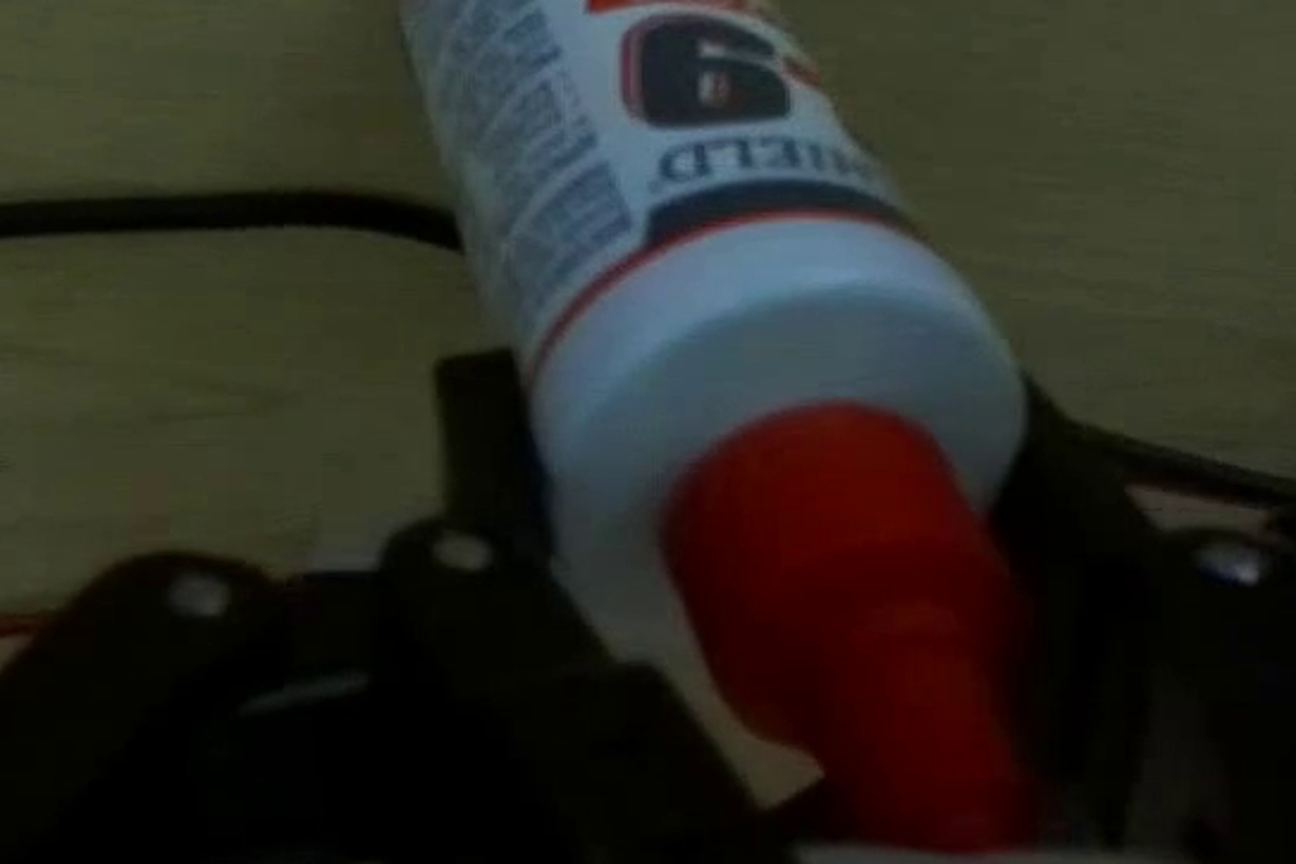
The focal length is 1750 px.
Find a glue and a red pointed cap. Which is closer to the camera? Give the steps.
Glue: pixel (662, 82), depth: about 16.6 cm
Red pointed cap: pixel (858, 600), depth: about 13.4 cm
Compare the depths: 13.4 < 16.6
Closer: red pointed cap
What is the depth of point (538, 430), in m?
0.149
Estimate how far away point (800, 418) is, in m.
0.145
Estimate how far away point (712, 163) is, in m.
0.155
